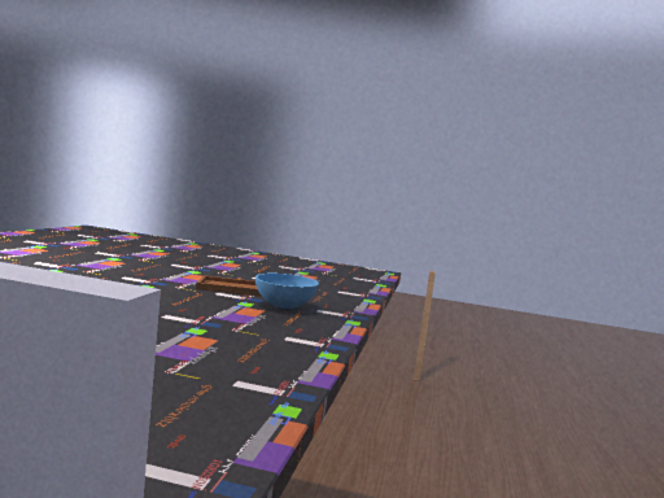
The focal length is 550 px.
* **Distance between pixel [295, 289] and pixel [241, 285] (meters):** 0.19
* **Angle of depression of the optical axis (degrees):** 7
